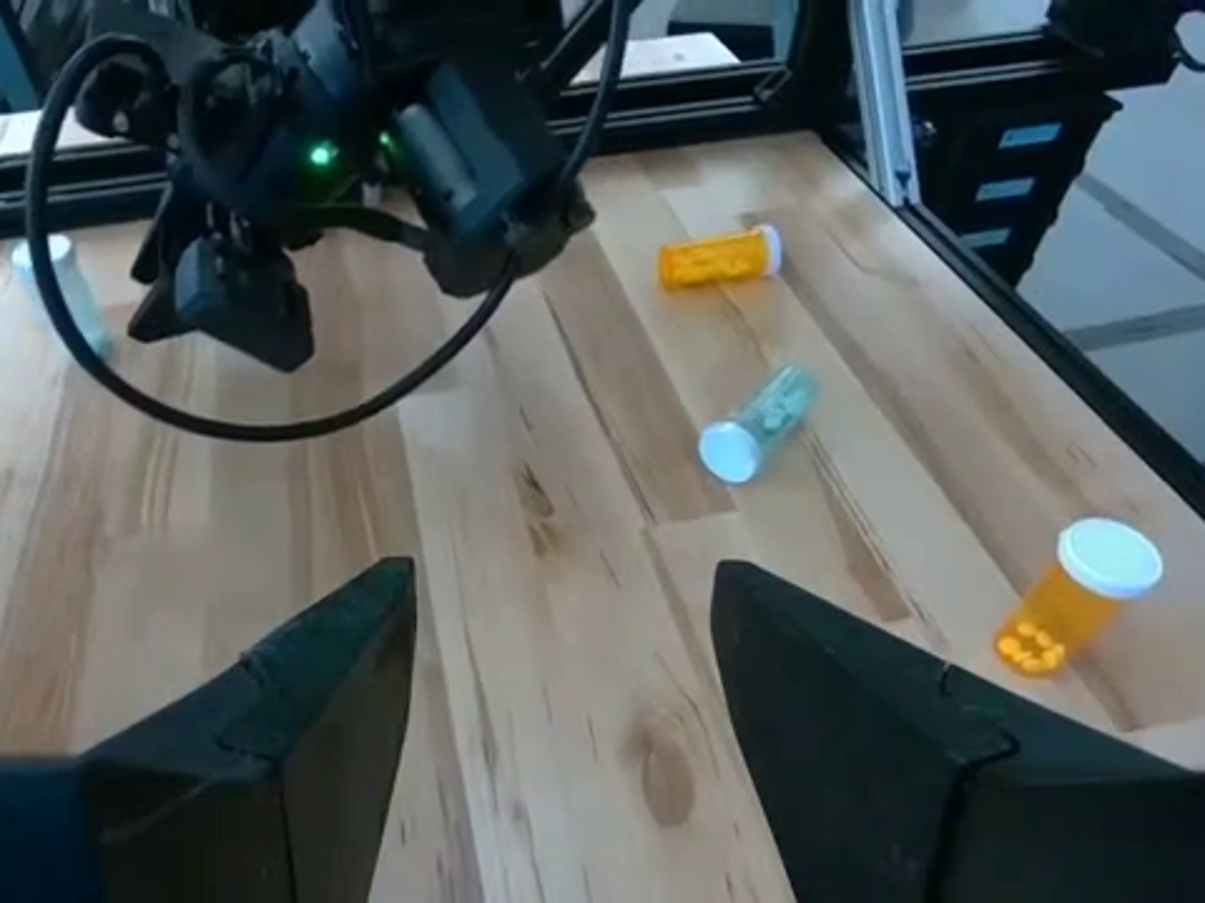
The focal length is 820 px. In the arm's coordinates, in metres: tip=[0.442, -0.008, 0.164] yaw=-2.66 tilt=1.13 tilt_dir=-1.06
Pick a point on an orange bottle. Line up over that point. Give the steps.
Orange bottle: pixel (1105, 573)
Where the gripper would land: below the image
Gap right in the image ≈ 0.167 m
Gap up in the image ≈ 0.086 m
Image right, in the arm's axes = (cos(yaw), sin(yaw)) = (cos(-2.66), sin(-2.66)) = (-0.886, -0.463)
Image up, in the arm's axes = (-sin(yaw), cos(yaw)) = (0.463, -0.886)
Move = gap right · image right + gap up · image up = 0.167 · (-0.886, -0.463) + 0.086 · (0.463, -0.886) = (-0.108, -0.154) m
New position = tip + move = (0.442, -0.008) + (-0.108, -0.154) = (0.334, -0.162) m
Length of the move = √((-0.108)² + (-0.154)²) = 0.188 m
Lined up before the move (within 0.02 m)? 0.188 ≥ 0.02, so no
